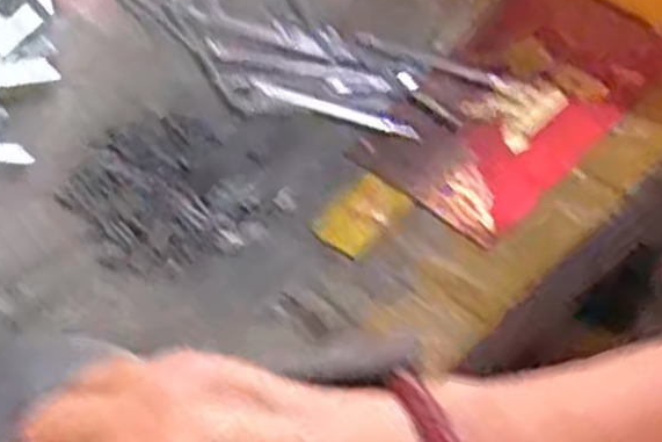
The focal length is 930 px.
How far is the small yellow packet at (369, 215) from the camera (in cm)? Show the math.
Endpoints: (330, 249), (394, 186)
Actual size ≈ 4.2 cm
Size in pixels = √((394 - 330)² + (249 - 186)²) = 90 px
Depth = focal length · actual size / size in pixels = 930 · 4.2 / 90 = 43.4 cm
